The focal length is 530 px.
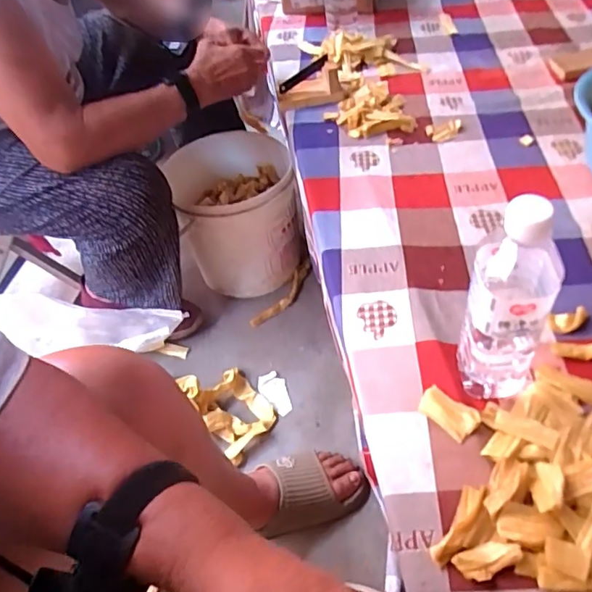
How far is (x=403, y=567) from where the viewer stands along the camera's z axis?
1.344ft

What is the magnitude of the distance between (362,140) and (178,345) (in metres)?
0.54

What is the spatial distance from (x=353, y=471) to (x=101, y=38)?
3.058 feet

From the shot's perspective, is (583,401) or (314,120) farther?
(314,120)

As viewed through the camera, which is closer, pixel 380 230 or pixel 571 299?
pixel 571 299

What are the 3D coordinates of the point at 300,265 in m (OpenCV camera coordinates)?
(0.014, -0.064, 1.124)

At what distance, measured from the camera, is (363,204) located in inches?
27.91

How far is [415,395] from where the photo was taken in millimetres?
497

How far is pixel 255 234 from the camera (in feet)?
3.33

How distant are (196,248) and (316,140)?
1.162 ft

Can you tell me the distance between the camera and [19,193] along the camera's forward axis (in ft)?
2.65

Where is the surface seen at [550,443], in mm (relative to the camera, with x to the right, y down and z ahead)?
(221, 128, 441)

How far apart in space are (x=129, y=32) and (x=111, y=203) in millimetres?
496

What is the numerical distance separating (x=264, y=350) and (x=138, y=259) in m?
0.29

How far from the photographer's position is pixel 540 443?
0.44m

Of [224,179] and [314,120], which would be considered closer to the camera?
[314,120]

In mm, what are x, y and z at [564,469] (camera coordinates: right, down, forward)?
(221, 143, 416)

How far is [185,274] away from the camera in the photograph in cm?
123.1

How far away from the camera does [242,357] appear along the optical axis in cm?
101.5

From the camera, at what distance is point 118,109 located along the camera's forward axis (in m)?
0.76

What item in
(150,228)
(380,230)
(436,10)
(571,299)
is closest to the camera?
(571,299)

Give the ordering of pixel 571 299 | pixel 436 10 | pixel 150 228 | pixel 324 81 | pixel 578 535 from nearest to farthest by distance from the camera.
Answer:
pixel 578 535 → pixel 571 299 → pixel 150 228 → pixel 324 81 → pixel 436 10

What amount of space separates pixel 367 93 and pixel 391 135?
0.340 ft
